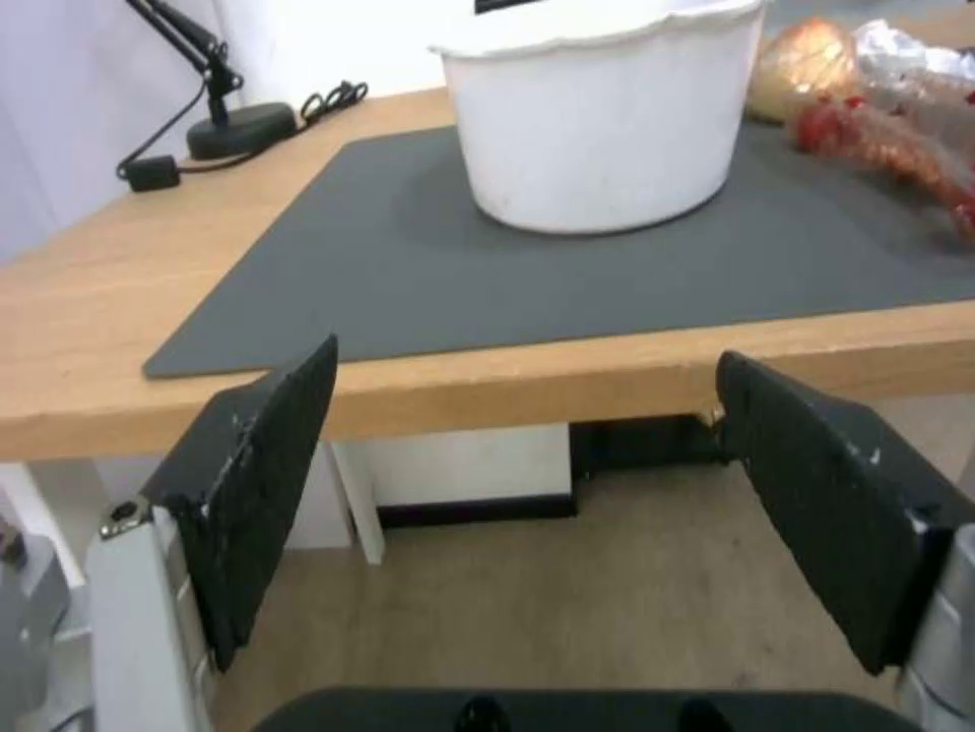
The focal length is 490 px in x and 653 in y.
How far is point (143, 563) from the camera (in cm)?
6.7
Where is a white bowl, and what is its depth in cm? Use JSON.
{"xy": [597, 110], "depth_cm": 28.5}
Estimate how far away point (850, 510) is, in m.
0.082
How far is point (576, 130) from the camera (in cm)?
29.4
